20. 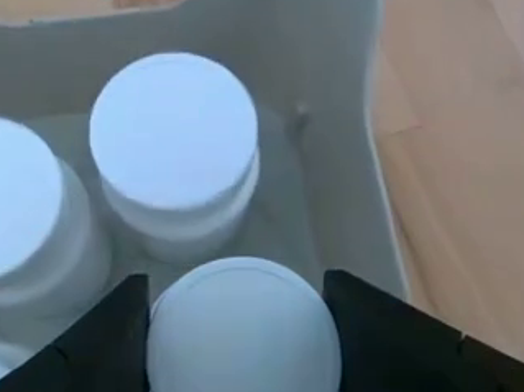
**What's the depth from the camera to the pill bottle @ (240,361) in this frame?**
About 0.086 meters.

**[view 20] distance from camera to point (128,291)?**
About 0.093 meters.

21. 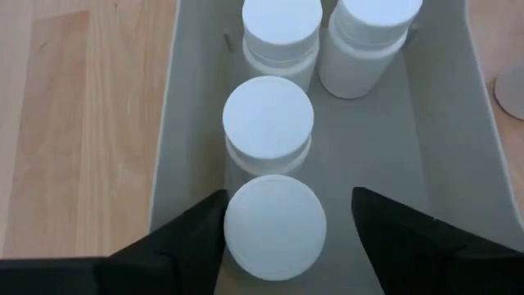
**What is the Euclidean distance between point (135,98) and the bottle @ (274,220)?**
About 0.155 meters.

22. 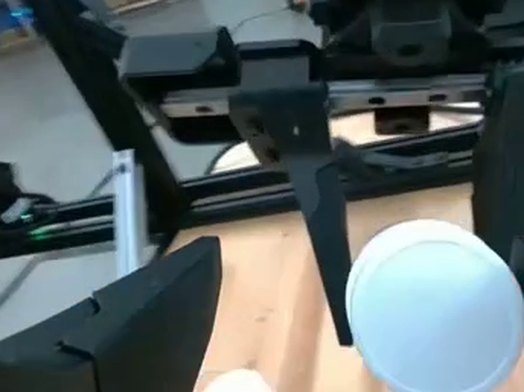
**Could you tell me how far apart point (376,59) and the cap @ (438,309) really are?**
About 0.088 meters.

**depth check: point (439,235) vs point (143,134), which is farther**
Point (143,134).

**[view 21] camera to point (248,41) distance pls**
About 0.121 meters.

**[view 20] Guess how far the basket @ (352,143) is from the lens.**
About 0.140 meters.

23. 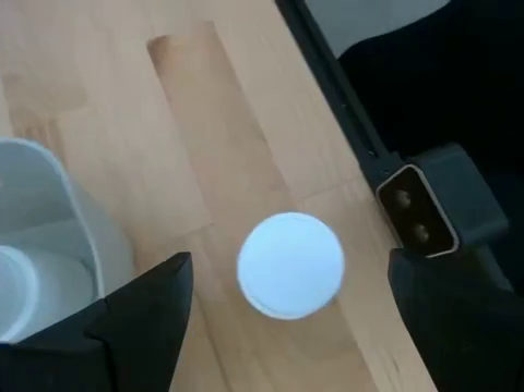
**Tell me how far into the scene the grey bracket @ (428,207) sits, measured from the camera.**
About 0.145 meters.

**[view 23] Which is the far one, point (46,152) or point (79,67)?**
Point (79,67).

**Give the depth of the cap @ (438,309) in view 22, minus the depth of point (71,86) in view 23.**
-0.116 meters.

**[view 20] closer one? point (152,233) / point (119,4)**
Point (152,233).

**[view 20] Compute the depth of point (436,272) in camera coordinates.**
About 0.178 meters.

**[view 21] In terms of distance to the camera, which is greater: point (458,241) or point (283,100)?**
Point (283,100).

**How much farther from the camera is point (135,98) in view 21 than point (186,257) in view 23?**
0.088 meters.

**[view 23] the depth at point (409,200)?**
About 0.157 meters.

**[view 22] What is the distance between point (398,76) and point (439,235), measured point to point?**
About 0.078 meters.

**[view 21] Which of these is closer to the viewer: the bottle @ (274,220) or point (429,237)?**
Point (429,237).

